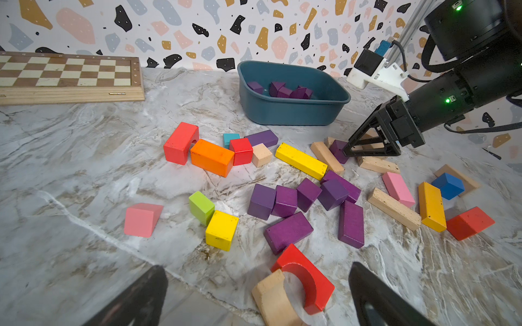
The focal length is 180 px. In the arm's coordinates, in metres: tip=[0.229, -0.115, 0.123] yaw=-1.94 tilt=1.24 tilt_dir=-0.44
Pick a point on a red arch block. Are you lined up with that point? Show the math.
Red arch block: at (292, 262)
Going straight down, the gripper lands at: (234, 310)
Offset right in the picture ≈ 0.054 m
Offset up in the picture ≈ 0.036 m
Picture right, in the arm's axes = (cos(yaw), sin(yaw)) = (cos(-1.94), sin(-1.94)) = (-0.361, -0.933)
Picture up, in the arm's axes = (-sin(yaw), cos(yaw)) = (0.933, -0.361)
Move = offset right · picture right + offset up · picture up = 0.054 · (-0.361, -0.933) + 0.036 · (0.933, -0.361) = (0.014, -0.063) m
Goal = tip + move = (0.229, -0.115) + (0.014, -0.063) = (0.243, -0.178) m
Length of the move = √(0.014² + (-0.063)²) = 0.065 m
Lined up (within 0.02 m)? 0.065 ≥ 0.02, so no
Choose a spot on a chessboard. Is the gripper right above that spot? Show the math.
Chessboard: at (40, 78)
Going straight down, the gripper lands at: (234, 310)
Offset right in the picture ≈ -0.328 m
Offset up in the picture ≈ 0.262 m
Picture right, in the arm's axes = (cos(yaw), sin(yaw)) = (cos(-1.94), sin(-1.94)) = (-0.361, -0.933)
Picture up, in the arm's axes = (-sin(yaw), cos(yaw)) = (0.933, -0.361)
Move = offset right · picture right + offset up · picture up = -0.328 · (-0.361, -0.933) + 0.262 · (0.933, -0.361) = (0.363, 0.211) m
Goal = tip + move = (0.229, -0.115) + (0.363, 0.211) = (0.592, 0.096) m
Length of the move = √(0.363² + 0.211²) = 0.420 m
Lined up (within 0.02 m)? 0.420 ≥ 0.02, so no
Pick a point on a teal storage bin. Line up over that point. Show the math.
Teal storage bin: at (267, 110)
Going straight down, the gripper lands at: (234, 310)
Offset right in the picture ≈ 0.033 m
Offset up in the picture ≈ 0.292 m
Picture right, in the arm's axes = (cos(yaw), sin(yaw)) = (cos(-1.94), sin(-1.94)) = (-0.361, -0.933)
Picture up, in the arm's axes = (-sin(yaw), cos(yaw)) = (0.933, -0.361)
Move = offset right · picture right + offset up · picture up = 0.033 · (-0.361, -0.933) + 0.292 · (0.933, -0.361) = (0.261, -0.136) m
Goal = tip + move = (0.229, -0.115) + (0.261, -0.136) = (0.490, -0.251) m
Length of the move = √(0.261² + (-0.136)²) = 0.294 m
Lined up before the move (within 0.02 m)? 0.294 ≥ 0.02, so no
